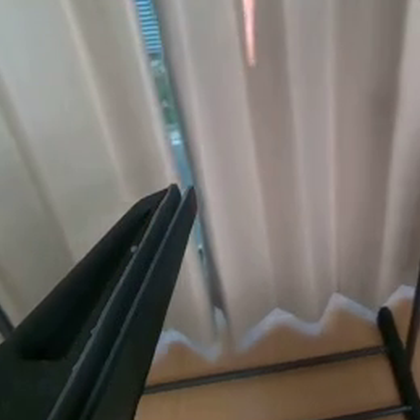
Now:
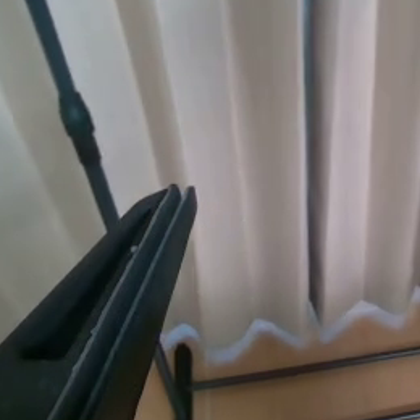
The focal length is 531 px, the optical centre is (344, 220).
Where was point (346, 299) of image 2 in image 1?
[255, 308]
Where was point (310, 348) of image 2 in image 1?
[224, 357]
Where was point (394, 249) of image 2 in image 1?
[296, 256]
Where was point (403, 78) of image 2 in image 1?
[270, 84]
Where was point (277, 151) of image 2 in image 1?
[149, 159]
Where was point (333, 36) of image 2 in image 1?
[182, 43]
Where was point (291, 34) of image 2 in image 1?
[137, 42]
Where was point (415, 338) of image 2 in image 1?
[330, 345]
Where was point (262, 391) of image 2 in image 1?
[168, 402]
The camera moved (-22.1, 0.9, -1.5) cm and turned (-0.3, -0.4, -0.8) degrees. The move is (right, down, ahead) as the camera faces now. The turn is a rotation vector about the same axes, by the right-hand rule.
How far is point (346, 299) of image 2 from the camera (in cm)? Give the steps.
In image 1: (255, 308)
Lens distortion: small
Corrected for the turn = (255, 308) rotated by (0.3, 0.4, 0.8) degrees = (258, 304)
Parallax in x = 258 - 346 = -88 px
Pixels from centre = 258 - 344 = -86 px
Depth = (focal length · move right - pixels from centre · move ahead) / parallax = (531 · (-22.1) - (-86) · (-1.5)) / (-88) = (-11735.1 - 129) / (-88) = -11864.1 / (-88) = 134.8 cm
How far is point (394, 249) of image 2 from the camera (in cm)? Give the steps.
In image 1: (296, 256)
Lens distortion: small
Corrected for the turn = (296, 256) rotated by (0.3, 0.4, 0.8) degrees = (299, 253)
Parallax in x = 299 - 394 = -95 px
Pixels from centre = 299 - 344 = -45 px
Depth = (focal length · move right - pixels from centre · move ahead) / parallax = (531 · (-22.1) - (-45) · (-1.5)) / (-95) = (-11735.1 - 67.5) / (-95) = -11802.6 / (-95) = 124.2 cm
